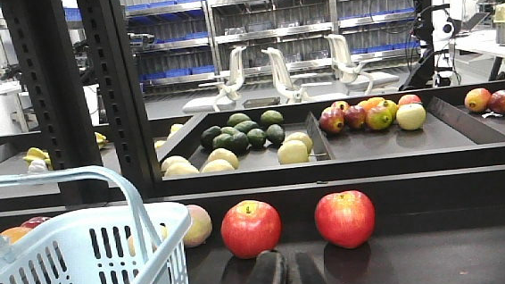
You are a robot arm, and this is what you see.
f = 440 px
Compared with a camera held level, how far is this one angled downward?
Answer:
15 deg
